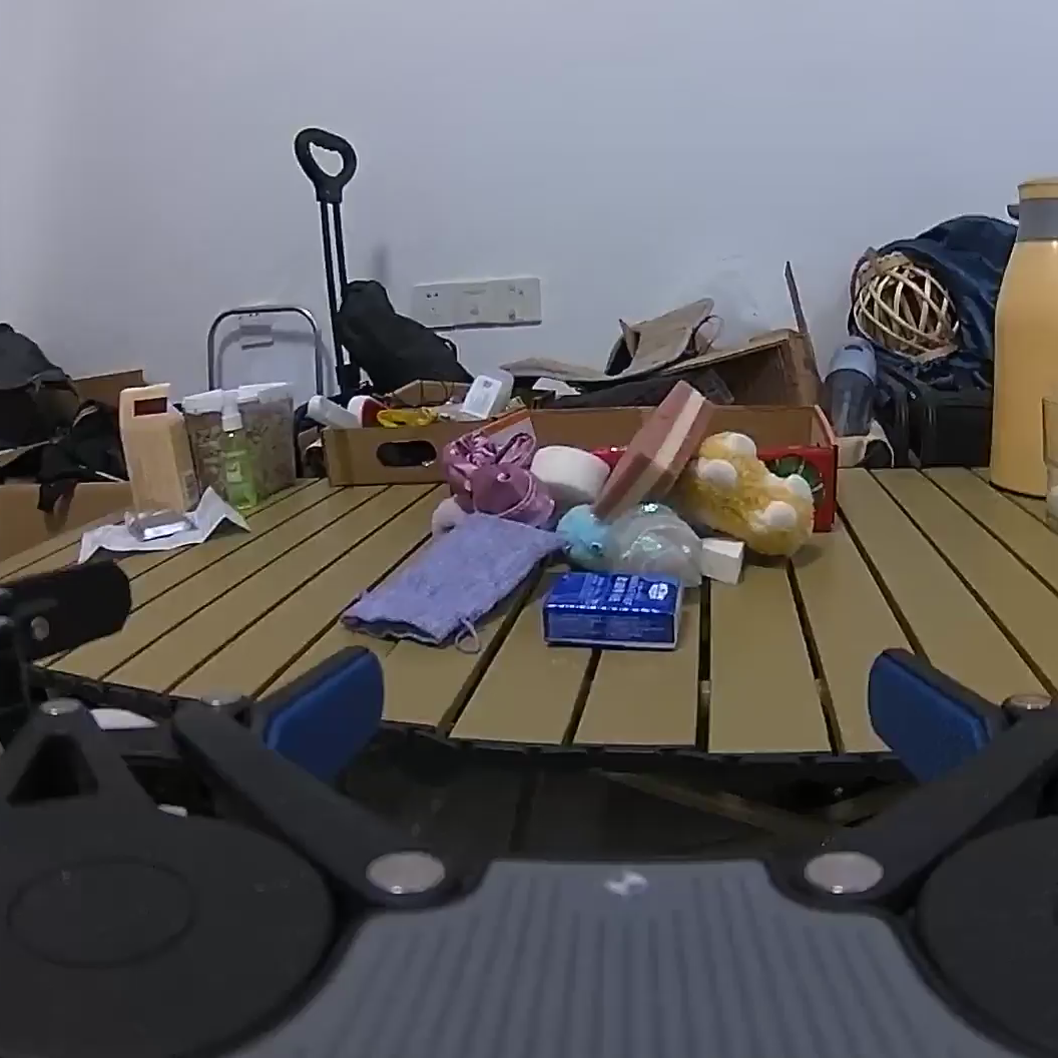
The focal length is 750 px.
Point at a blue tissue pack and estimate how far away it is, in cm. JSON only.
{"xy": [589, 607], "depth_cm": 40.4}
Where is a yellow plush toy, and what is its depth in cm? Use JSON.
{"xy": [728, 490], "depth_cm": 49.4}
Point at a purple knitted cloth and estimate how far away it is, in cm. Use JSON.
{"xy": [478, 562], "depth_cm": 46.2}
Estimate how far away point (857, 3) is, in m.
1.164
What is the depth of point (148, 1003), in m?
0.034
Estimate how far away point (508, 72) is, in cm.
126.4
